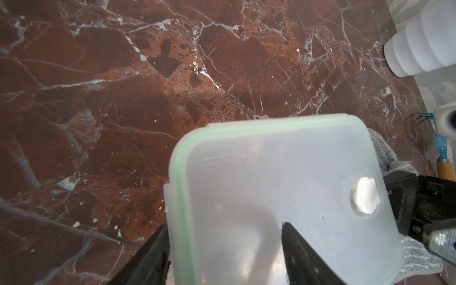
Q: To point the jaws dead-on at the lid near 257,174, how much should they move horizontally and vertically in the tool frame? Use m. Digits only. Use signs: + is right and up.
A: [0.020, 0.024]
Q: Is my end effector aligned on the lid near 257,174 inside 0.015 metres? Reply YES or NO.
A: NO
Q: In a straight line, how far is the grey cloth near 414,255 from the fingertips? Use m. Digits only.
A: 0.378
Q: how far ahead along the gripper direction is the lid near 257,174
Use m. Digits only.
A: 0.020
